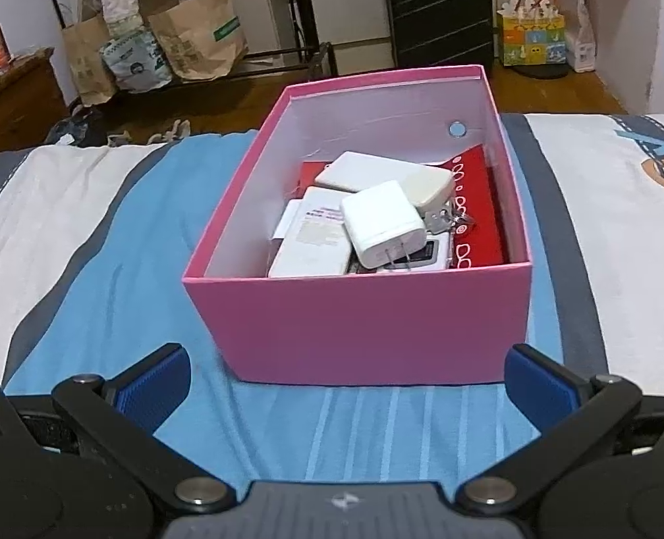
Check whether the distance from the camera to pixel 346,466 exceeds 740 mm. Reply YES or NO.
NO
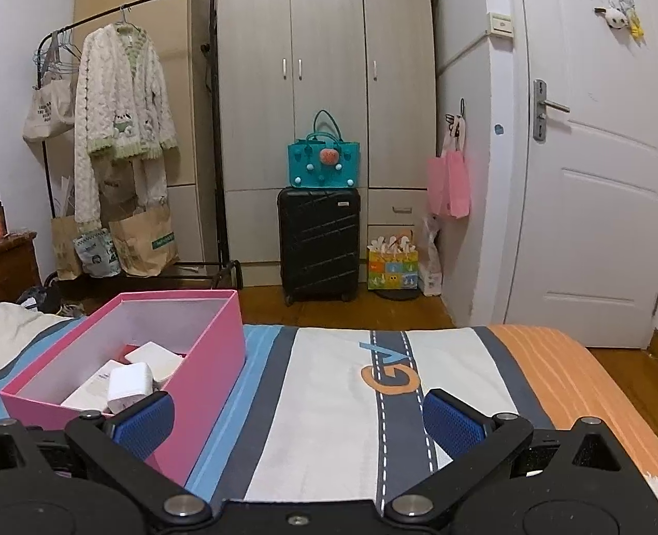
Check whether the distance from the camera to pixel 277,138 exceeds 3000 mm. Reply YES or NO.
NO
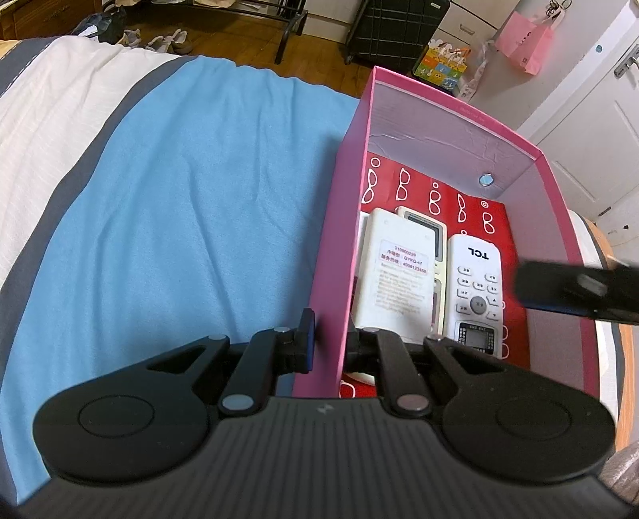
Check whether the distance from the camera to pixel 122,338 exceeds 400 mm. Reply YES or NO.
NO
